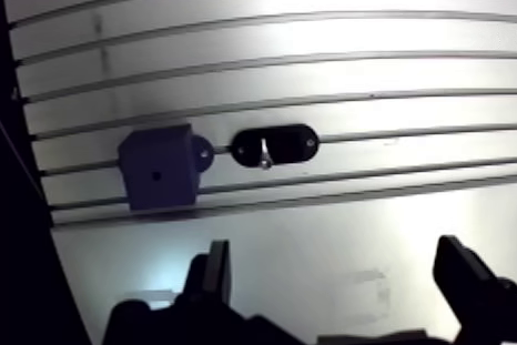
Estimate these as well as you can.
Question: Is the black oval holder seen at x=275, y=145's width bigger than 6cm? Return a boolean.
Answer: False

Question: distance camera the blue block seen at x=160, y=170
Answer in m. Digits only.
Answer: 0.446

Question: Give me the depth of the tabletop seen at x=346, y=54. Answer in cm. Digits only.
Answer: 47.8

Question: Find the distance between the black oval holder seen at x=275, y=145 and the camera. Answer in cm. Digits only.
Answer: 49.7

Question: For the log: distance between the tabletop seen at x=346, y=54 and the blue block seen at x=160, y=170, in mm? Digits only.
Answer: 254

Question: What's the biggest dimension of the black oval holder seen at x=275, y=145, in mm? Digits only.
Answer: 106

